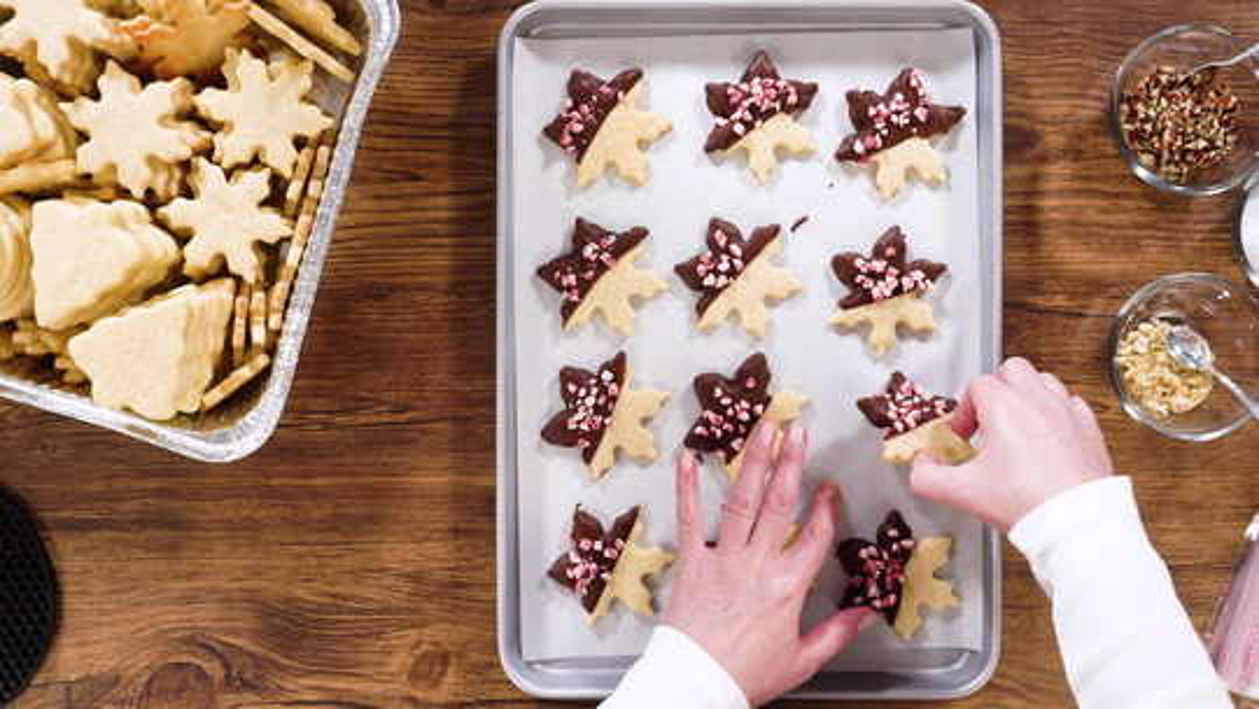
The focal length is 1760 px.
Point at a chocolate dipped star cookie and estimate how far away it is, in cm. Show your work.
Pixel: (761, 115)
Edges: (756, 178), (763, 52)
Apparent size = √((763 - 756)² + (178 - 52)²) = 126 px
Actual size ≈ 8.3 cm
Distance from the camera = focal length × actual size / apparent size = 1760 × 8.3 / 126 = 115.9 cm
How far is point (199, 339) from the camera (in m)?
0.96
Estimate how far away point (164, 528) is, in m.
1.19
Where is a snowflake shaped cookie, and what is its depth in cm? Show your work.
Pixel: (136, 134)
Edges: (80, 99), (185, 162)
Apparent size = √((185 - 80)² + (162 - 99)²) = 122 px
Actual size ≈ 6.9 cm
Distance from the camera = focal length × actual size / apparent size = 1760 × 6.9 / 122 = 99.5 cm
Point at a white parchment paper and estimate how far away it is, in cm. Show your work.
Pixel: (723, 348)
Edges: (635, 651), (770, 36)
Apparent size = √((770 - 635)² + (651 - 36)²) = 630 px
Actual size ≈ 42.2 cm
Distance from the camera = focal length × actual size / apparent size = 1760 × 42.2 / 630 = 117.9 cm
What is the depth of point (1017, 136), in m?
1.18
